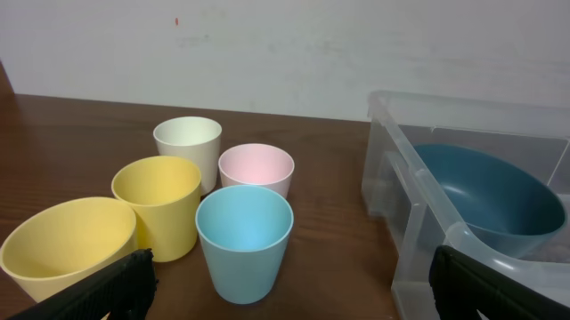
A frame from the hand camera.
Q: In the approach direction, what's the distance between the fingertips and the pink cup near <254, 164>? Give it in cm. Answer in a sentence.
A: Measured along the approach axis, the fingertips are short of the pink cup near <254, 164> by 25.9 cm.
Q: Does the blue cup near <244, 213> lie left or right of the jaws? Answer in a sentence.
A: Aligning the TCP with the blue cup near <244, 213> requires a shift to the left.
Q: Tell me the sideways offset of the container near <515, 132> relative to the end effector. Give it in cm. Answer in a sentence.
A: The horizontal offset in the image from the tool tip to the container near <515, 132> is 29.8 cm to the right.
Q: Could you estimate how far the yellow cup near <155, 183> is from the camera? Give it in cm. Answer in a sentence.
A: The depth at the yellow cup near <155, 183> is 31.3 cm.
Q: Robot self-check: advance 6.6 cm in gripper direction; still short of the blue cup near <244, 213>?
A: yes
